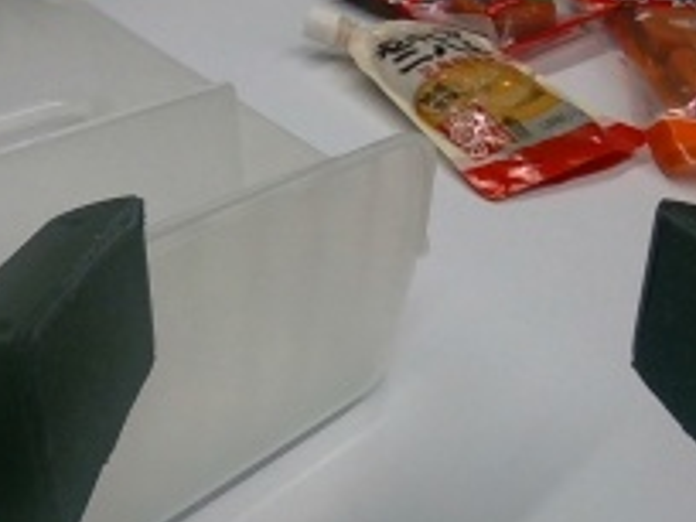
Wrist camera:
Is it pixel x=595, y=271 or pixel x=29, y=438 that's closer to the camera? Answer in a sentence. The nearer one is pixel x=29, y=438.
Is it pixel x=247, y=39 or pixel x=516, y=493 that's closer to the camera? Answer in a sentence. The nearer one is pixel x=516, y=493.
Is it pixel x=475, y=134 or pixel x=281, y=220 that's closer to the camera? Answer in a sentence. The nearer one is pixel x=281, y=220.
